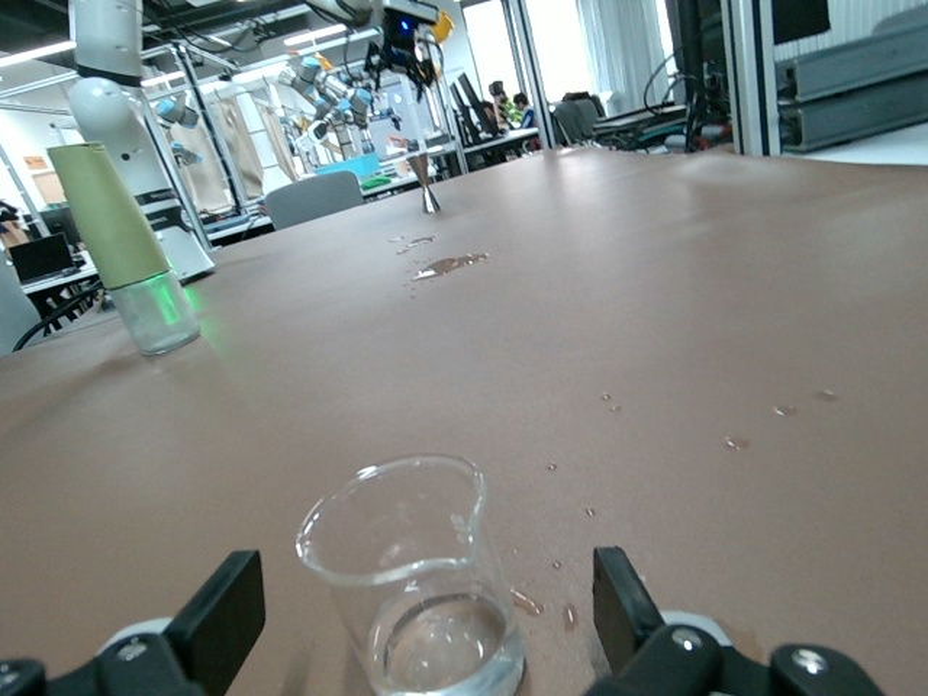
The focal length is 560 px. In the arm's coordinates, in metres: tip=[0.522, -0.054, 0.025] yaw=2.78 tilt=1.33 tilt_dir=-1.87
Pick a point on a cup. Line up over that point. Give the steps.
Cup: pixel (398, 544)
Going straight down, the gripper lands at: (458, 632)
Gap right in the image ≈ -0.025 m
Gap up in the image ≈ 0.048 m
Image right, in the arm's axes = (cos(yaw), sin(yaw)) = (cos(2.78), sin(2.78)) = (-0.935, 0.354)
Image up, in the arm's axes = (-sin(yaw), cos(yaw)) = (-0.354, -0.935)
Move = gap right * image right + gap up * image up = -0.025 * (-0.935, 0.354) + 0.048 * (-0.354, -0.935) = (0.006, -0.054) m
Target = tip + move = (0.522, -0.054) + (0.006, -0.054) = (0.528, -0.108) m
Distance to move = sqrt(0.006^2 + (-0.054)^2) = 0.054 m
Lined up before moving (within 0.02 m)? 0.054 >= 0.02, so no
